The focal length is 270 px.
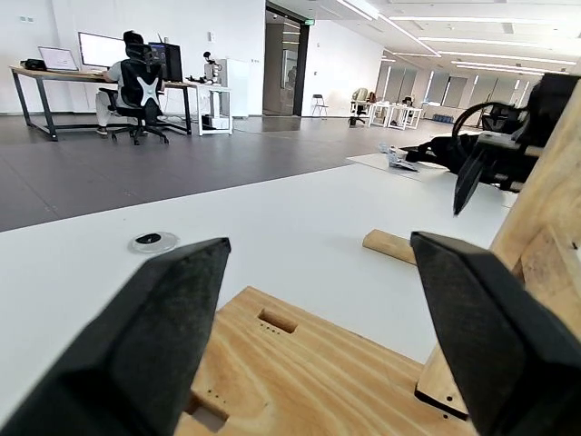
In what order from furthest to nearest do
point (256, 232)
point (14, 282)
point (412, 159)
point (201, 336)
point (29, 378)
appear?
point (412, 159) → point (256, 232) → point (14, 282) → point (29, 378) → point (201, 336)

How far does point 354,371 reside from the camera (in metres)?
0.192

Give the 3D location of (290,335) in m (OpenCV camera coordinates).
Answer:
(-0.012, 0.081, 0.213)

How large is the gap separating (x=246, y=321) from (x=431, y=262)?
17.7 centimetres

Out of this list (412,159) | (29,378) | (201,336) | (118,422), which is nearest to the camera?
(118,422)

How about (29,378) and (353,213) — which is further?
(353,213)

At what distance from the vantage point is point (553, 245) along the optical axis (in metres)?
0.117

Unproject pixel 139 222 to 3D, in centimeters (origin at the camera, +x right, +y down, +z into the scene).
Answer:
(-24.0, -1.4, 39.4)

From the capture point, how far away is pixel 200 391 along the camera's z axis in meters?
0.172

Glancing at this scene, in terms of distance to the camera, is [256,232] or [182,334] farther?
[256,232]

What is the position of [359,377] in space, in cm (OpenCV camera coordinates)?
(3.6, 10.0, 18.9)

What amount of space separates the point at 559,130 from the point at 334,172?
661 millimetres

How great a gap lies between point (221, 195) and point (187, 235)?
154 mm

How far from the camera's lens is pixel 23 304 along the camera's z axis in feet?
0.799

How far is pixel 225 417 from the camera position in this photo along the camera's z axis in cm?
16.3

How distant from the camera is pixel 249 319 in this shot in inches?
8.85

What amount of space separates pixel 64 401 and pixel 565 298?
14.6 cm

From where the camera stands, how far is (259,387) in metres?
0.177

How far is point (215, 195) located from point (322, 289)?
0.307m

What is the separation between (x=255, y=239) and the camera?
0.382 m

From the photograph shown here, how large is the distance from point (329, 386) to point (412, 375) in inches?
2.48

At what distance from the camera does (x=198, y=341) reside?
0.250ft
